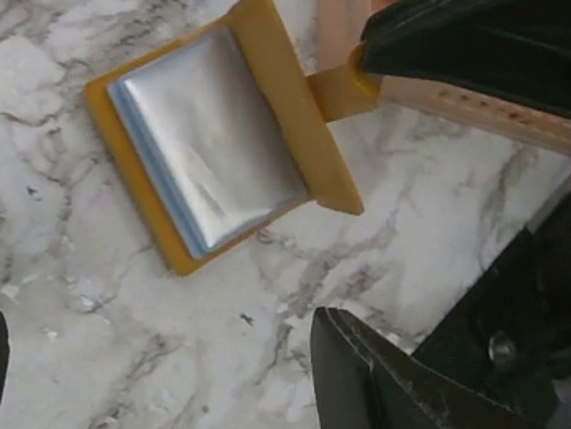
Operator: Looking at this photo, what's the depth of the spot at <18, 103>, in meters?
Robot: Somewhere near 0.311 meters.
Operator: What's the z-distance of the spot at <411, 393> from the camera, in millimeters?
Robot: About 98 millimeters.
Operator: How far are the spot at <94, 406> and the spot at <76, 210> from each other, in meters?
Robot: I get 0.092 meters.
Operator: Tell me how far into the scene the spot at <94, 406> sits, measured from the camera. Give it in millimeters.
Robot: 317 millimeters from the camera.
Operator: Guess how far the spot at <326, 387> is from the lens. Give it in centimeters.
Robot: The spot at <326, 387> sits about 13.4 centimeters away.
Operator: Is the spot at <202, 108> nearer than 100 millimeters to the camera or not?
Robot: No
